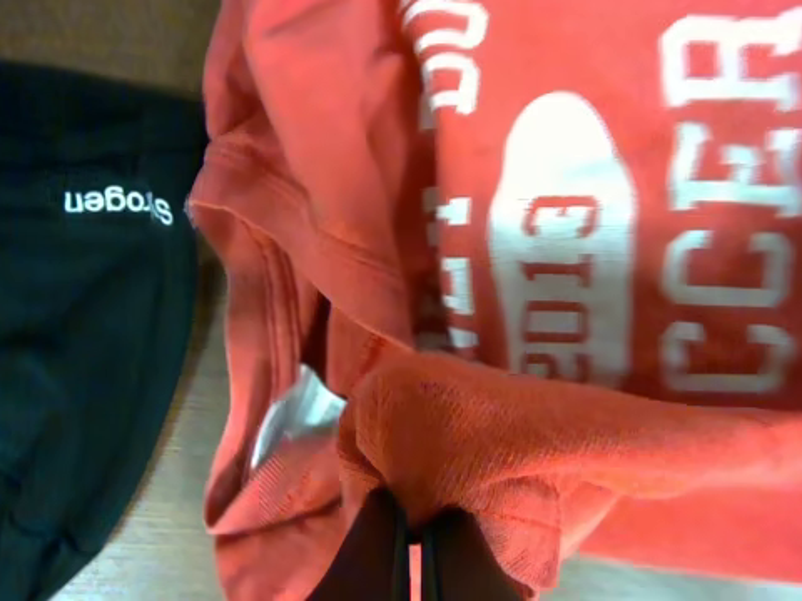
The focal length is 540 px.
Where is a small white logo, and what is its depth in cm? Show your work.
Position in the image: (94, 201)
Endpoints: (66, 196), (169, 208)
Size in pixels = sqrt((169 - 66)**2 + (208 - 196)**2) = 104 px
True size ~ 3.7 cm
Distance = focal length * true size / size in pixels = 540 * 3.7 / 104 = 19.2 cm
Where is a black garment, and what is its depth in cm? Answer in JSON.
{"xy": [42, 157], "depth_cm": 19.4}
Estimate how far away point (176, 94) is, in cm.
20.2
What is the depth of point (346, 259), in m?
0.172
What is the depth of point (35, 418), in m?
0.198
